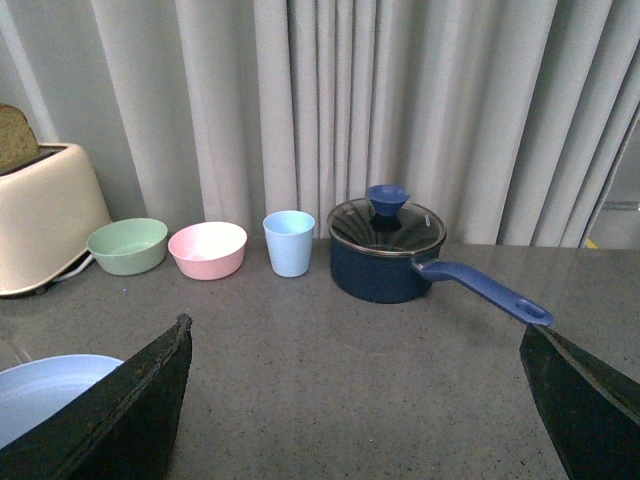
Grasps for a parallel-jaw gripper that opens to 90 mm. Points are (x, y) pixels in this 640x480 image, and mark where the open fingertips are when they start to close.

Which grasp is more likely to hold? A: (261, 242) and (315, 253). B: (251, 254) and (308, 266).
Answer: A

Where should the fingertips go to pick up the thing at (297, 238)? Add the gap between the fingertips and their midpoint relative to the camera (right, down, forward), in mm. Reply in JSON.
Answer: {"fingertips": [[259, 247], [315, 253]], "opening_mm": 84, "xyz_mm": [-49, 8, 578]}

